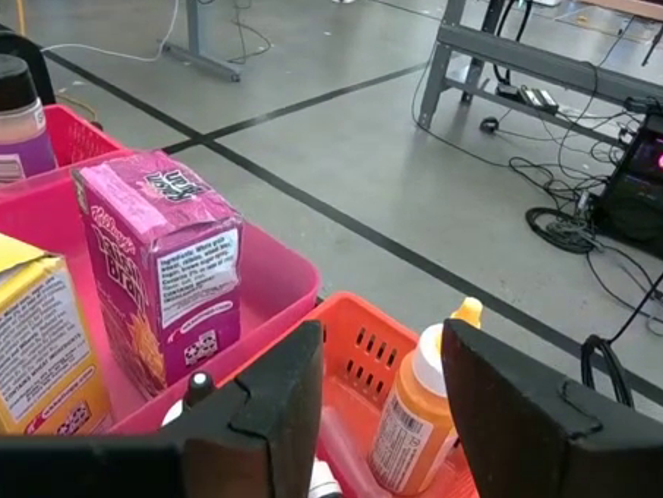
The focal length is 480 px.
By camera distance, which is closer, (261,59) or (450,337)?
(450,337)

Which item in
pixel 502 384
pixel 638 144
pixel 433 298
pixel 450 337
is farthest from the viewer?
pixel 638 144

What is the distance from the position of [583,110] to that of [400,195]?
1.11 metres

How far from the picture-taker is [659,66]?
2.18 m

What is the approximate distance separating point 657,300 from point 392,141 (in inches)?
54.65

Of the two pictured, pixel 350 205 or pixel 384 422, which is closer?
pixel 384 422

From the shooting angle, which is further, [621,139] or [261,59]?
[261,59]

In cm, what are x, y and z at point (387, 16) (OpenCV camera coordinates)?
(53.1, -222.1, 454.4)

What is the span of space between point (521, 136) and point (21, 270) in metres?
2.90

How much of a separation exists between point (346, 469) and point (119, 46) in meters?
3.48

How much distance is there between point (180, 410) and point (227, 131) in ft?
7.65

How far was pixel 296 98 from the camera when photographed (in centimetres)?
275.3

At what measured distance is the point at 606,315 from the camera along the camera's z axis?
1606mm

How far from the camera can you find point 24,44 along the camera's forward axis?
1.772ft

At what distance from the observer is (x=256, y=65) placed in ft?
10.22

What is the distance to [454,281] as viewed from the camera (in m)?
1.66

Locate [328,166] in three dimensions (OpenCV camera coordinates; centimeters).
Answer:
(-1.4, -38.1, 219.5)

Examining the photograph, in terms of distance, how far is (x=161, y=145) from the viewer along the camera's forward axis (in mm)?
2165

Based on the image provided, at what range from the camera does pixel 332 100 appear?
280.0 cm

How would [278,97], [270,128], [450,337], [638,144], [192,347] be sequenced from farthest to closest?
[278,97], [270,128], [638,144], [192,347], [450,337]

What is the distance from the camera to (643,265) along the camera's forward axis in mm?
1866

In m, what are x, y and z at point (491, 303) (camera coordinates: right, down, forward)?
(0.537, 0.185, 1.586)

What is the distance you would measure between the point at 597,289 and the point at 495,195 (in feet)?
2.09
